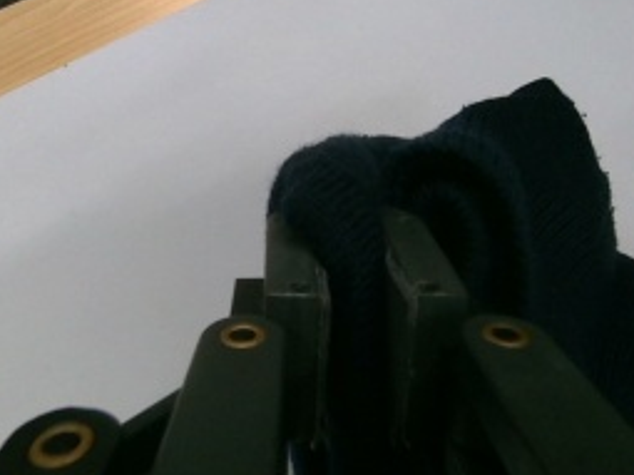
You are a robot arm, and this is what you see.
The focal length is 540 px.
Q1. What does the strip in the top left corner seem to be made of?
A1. Light-coloured wood

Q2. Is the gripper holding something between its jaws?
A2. Yes, something is pinched between the gripper's jaws.

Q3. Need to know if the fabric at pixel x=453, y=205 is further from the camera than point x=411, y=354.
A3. yes

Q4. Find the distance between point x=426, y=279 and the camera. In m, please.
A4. 0.082 metres

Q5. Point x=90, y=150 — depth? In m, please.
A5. 0.293 metres

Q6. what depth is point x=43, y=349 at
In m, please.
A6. 0.241 metres

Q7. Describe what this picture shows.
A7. A black robotic gripper is grasping a dark navy piece of cloth over a plain white surface, with a strip of light wood in the top left corner.

